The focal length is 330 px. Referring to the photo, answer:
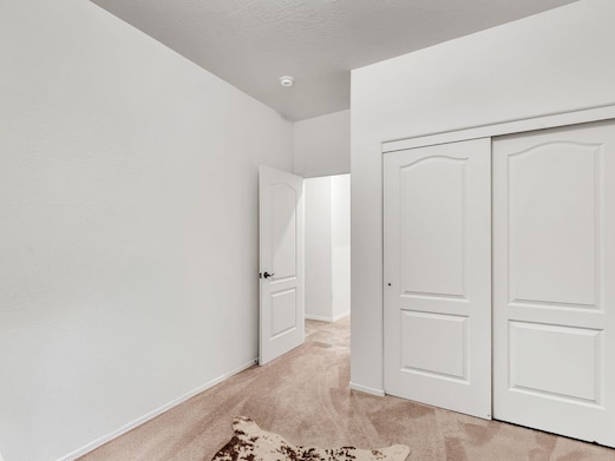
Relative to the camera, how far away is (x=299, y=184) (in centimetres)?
390

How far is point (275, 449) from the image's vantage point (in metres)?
1.99

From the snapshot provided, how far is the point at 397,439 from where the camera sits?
2097mm

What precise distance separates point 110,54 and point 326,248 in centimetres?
365

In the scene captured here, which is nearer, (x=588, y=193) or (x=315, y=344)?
(x=588, y=193)

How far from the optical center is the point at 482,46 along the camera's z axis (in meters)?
2.33

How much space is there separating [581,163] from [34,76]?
10.6 feet

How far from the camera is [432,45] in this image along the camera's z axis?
2.49 meters

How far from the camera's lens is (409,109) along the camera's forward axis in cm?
260

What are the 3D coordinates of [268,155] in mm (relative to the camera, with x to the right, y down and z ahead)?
(-429, -828, 3636)

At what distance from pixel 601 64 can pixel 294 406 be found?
3.02m

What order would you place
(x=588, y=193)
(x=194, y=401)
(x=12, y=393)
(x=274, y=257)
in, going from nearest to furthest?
1. (x=12, y=393)
2. (x=588, y=193)
3. (x=194, y=401)
4. (x=274, y=257)

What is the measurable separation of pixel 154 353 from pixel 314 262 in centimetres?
309

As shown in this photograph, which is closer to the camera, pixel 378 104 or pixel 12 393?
pixel 12 393

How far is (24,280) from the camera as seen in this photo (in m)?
1.73

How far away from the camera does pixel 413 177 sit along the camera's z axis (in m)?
2.60

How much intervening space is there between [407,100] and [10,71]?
249 centimetres

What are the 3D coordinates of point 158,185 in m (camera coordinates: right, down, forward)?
(-1.11, -0.33, 2.46)

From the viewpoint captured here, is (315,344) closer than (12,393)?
No

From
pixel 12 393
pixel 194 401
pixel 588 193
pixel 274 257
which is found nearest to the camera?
pixel 12 393

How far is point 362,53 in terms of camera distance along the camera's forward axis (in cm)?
259

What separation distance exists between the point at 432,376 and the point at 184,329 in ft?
6.44

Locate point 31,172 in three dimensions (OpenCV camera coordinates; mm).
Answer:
(-1482, -310, 1770)
